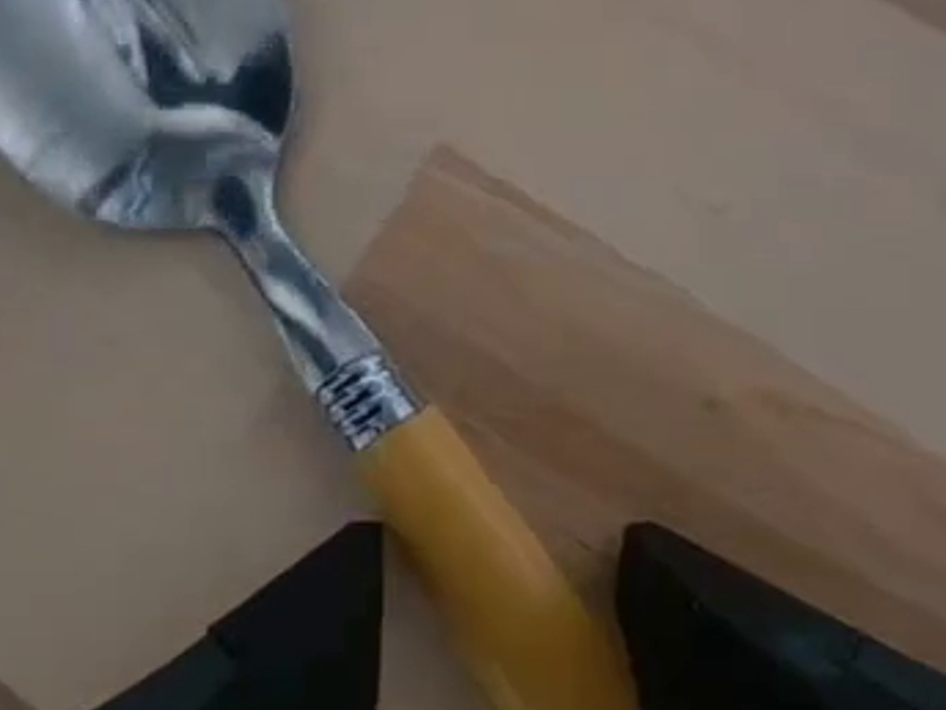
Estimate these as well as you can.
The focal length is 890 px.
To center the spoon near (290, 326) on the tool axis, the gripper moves 2.7 cm left and 2.9 cm up.
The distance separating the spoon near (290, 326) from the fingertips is 4.1 cm.
